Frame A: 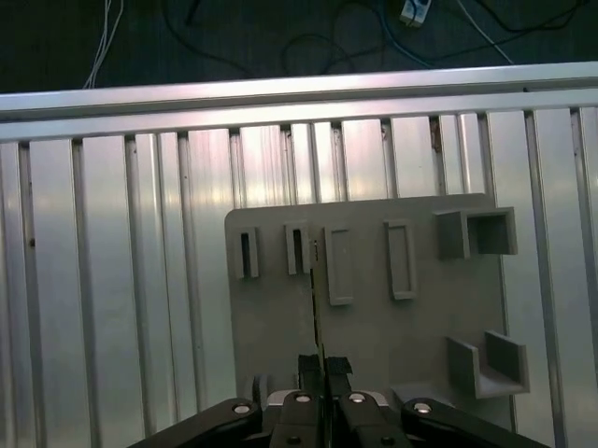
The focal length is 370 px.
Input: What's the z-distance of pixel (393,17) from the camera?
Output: 1.149 metres
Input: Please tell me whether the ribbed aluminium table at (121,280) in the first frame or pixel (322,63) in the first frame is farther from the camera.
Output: Pixel (322,63) in the first frame
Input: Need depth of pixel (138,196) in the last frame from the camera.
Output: 0.284 metres
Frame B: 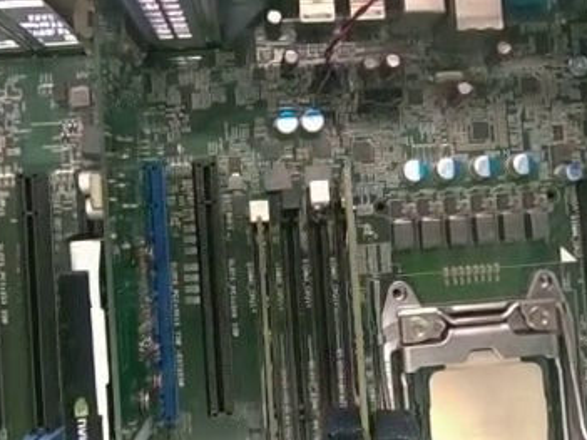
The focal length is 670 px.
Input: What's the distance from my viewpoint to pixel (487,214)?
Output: 0.243 metres
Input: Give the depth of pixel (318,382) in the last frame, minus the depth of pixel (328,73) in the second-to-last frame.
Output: -0.885 metres
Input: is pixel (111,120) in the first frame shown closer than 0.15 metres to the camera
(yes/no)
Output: No
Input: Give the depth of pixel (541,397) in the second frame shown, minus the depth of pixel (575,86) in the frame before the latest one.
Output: -0.064 metres
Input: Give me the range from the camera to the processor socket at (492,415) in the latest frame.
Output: 0.240 metres
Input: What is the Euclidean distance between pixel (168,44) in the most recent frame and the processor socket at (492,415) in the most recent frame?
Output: 0.178 metres
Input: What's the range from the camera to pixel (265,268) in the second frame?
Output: 0.239 metres
